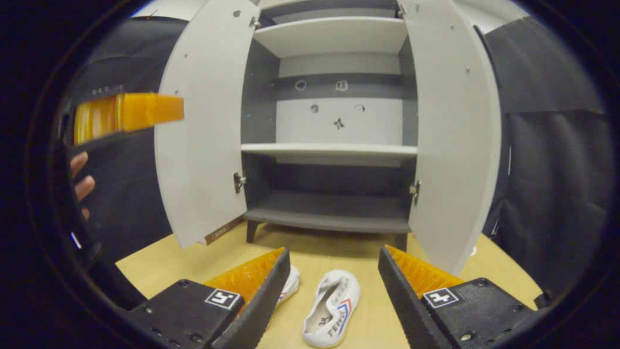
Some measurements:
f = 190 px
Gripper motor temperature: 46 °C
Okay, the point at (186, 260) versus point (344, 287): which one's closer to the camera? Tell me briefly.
Point (344, 287).
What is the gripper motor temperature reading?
46 °C
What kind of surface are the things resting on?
A light wood-coloured surface
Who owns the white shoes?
I can't tell from the photo who owns them.
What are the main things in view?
An open cabinet, white shoes, gripper fingers and a hand
